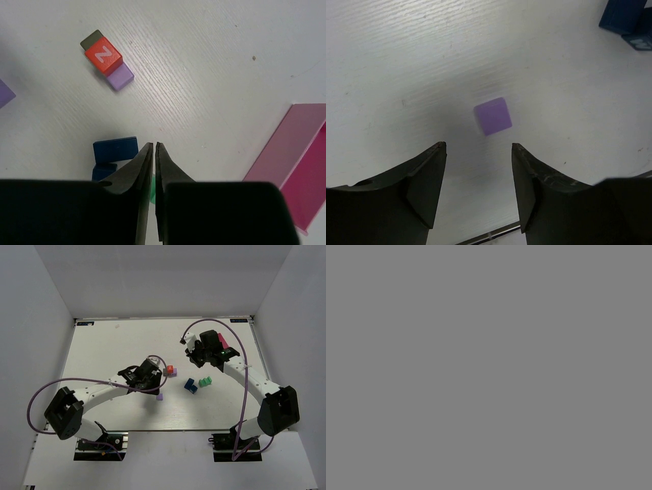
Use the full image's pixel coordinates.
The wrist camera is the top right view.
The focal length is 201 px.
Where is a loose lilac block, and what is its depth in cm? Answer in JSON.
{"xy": [492, 116], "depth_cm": 20.0}
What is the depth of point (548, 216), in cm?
6.2
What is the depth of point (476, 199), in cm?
24.7
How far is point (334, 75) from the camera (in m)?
0.170
